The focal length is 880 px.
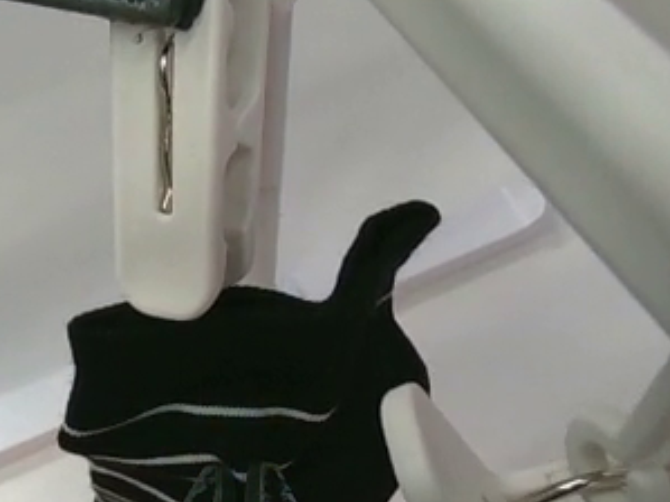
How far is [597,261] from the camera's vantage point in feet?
1.707

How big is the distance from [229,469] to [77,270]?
380 millimetres

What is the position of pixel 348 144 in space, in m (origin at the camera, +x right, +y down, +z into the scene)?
(0.007, -0.064, 0.555)

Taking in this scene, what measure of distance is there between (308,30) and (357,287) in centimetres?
48.5

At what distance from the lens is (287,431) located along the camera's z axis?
14.4 cm

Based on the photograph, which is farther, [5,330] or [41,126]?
[41,126]

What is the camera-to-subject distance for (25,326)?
1.543 ft

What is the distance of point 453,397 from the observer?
0.465 metres

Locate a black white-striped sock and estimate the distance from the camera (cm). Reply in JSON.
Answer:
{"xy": [222, 382], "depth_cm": 14.0}

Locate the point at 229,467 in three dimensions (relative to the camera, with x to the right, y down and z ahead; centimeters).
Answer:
(-1.7, 3.6, 14.2)

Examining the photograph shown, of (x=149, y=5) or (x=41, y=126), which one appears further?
(x=41, y=126)

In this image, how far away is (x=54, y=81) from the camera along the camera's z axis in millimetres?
569

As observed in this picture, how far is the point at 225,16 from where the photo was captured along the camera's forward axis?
105 mm

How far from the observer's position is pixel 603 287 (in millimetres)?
511

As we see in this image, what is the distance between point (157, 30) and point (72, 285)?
40.5 cm

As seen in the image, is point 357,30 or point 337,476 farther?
point 357,30

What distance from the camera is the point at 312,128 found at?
0.559m
